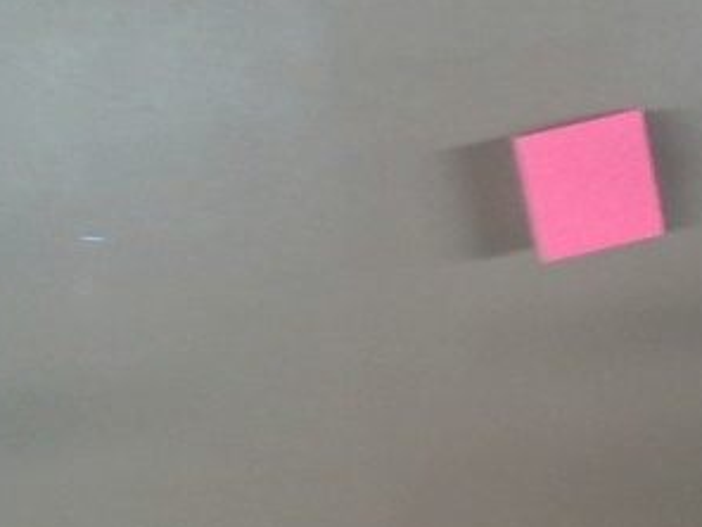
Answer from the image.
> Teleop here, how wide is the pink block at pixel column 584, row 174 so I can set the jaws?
6.1 cm
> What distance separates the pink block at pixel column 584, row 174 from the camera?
43.0 cm
